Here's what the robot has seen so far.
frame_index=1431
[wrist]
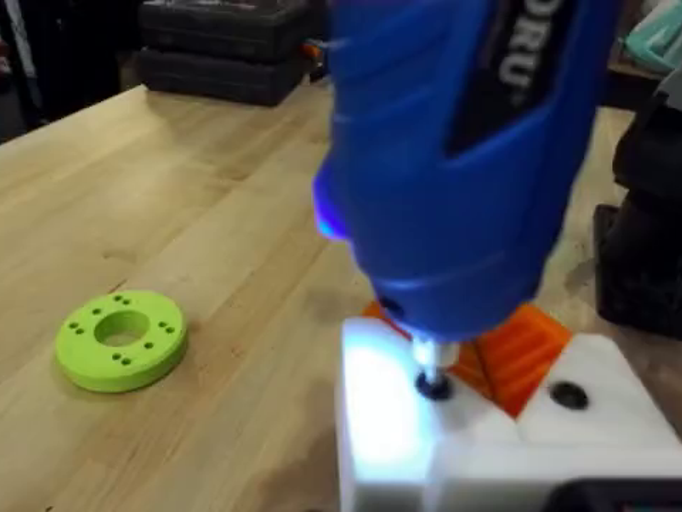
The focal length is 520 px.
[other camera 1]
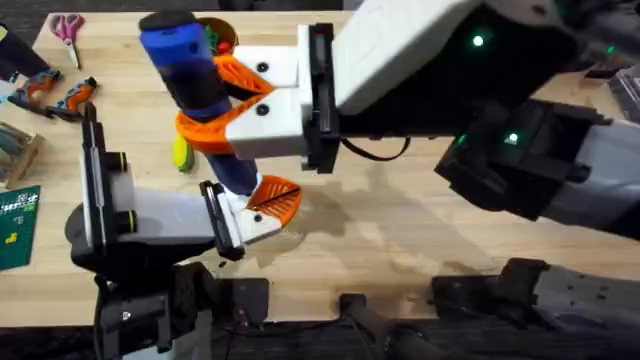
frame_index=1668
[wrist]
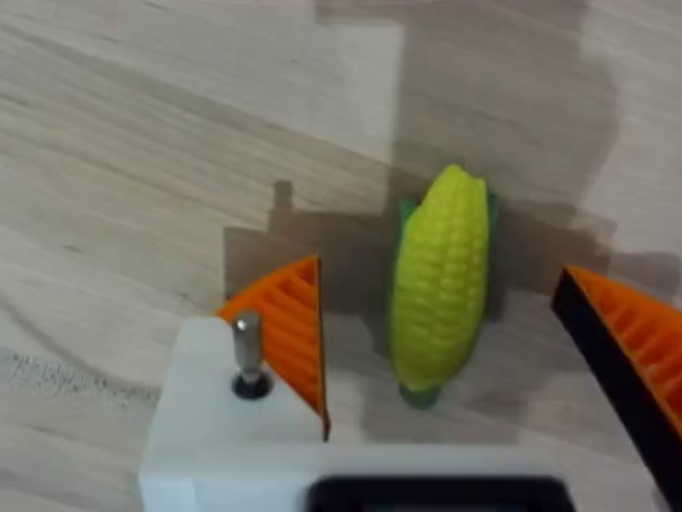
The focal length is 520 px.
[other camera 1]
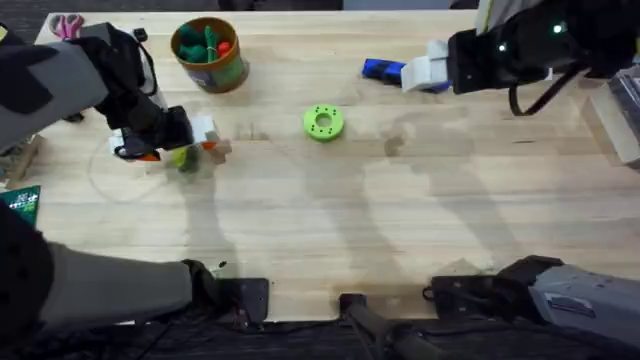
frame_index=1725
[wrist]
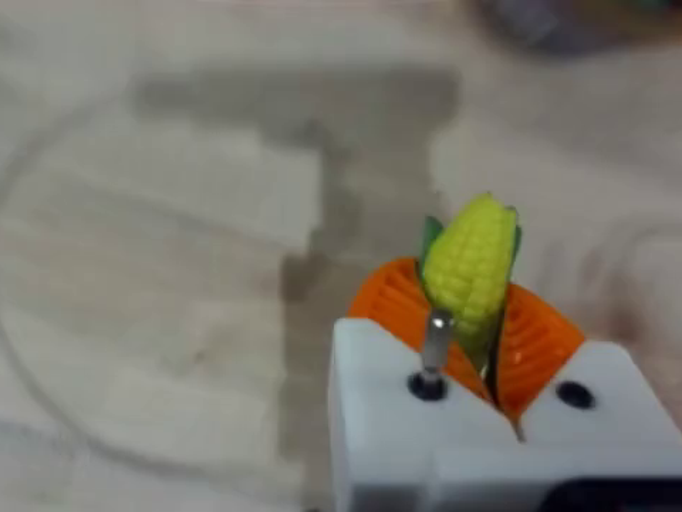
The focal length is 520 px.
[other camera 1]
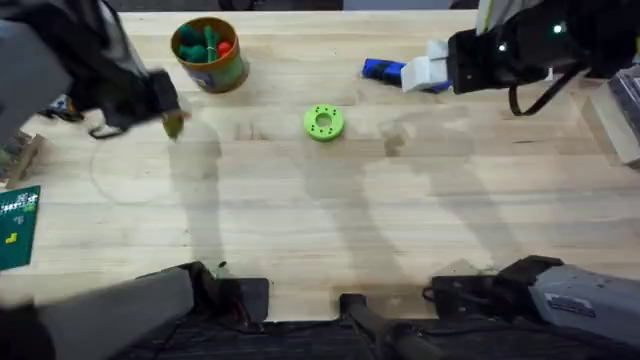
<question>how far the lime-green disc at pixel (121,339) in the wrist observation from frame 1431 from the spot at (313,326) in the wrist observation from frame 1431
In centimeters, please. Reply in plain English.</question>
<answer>The distance separating the lime-green disc at pixel (121,339) in the wrist observation from frame 1431 and the spot at (313,326) in the wrist observation from frame 1431 is roughly 14.4 cm.</answer>
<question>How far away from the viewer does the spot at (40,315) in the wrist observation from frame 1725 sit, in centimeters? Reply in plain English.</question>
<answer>The spot at (40,315) in the wrist observation from frame 1725 sits 28.1 cm from the camera.</answer>
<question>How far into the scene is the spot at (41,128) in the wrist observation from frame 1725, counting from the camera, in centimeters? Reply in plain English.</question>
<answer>Relative to the camera, the spot at (41,128) in the wrist observation from frame 1725 sits at a depth of 26.2 cm.</answer>
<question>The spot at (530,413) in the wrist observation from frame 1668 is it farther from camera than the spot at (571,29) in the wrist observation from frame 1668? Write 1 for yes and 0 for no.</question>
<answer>1</answer>
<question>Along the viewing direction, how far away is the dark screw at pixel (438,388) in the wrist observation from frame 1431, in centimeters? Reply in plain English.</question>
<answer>Looking through the camera, the dark screw at pixel (438,388) in the wrist observation from frame 1431 is about 11.0 cm away.</answer>
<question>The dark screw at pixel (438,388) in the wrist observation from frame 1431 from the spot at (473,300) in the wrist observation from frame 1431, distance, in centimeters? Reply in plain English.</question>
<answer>The dark screw at pixel (438,388) in the wrist observation from frame 1431 and the spot at (473,300) in the wrist observation from frame 1431 sit about 2.6 cm from each other.</answer>
